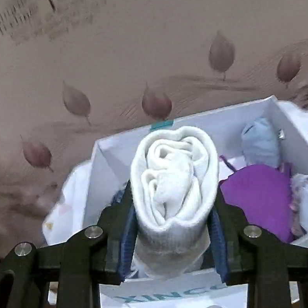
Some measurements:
[request] In this image, is the rolled white garment at (173,191) narrower than 0.9 inches? Return a boolean.
[reply] false
[request] At what distance from the camera does the rolled white garment at (173,191) appear, in inches? Number only.
[reply] 4.0
[request] How much distance separates the camera from the purple garment at (261,199), in inches? Number only.
[reply] 9.3
